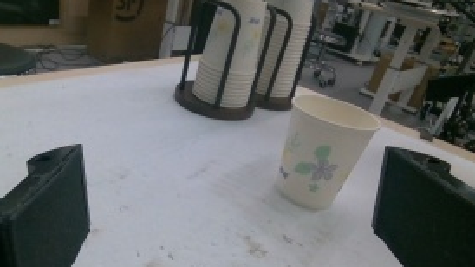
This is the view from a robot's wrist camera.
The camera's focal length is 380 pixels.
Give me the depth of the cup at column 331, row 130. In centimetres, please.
28.0 cm, roughly.
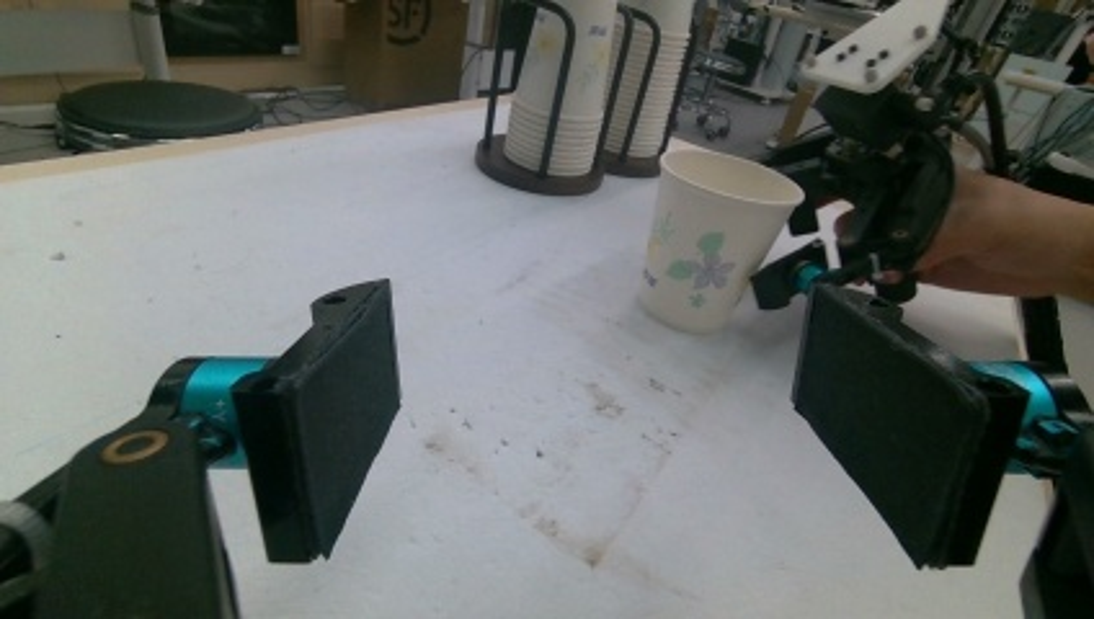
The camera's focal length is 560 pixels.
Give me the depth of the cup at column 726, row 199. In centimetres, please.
25.4 cm, roughly.
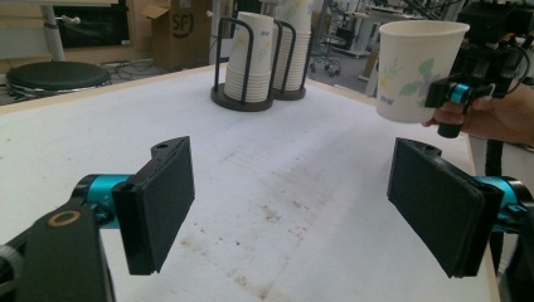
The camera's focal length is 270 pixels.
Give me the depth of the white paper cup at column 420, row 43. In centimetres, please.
21.2 cm, roughly.
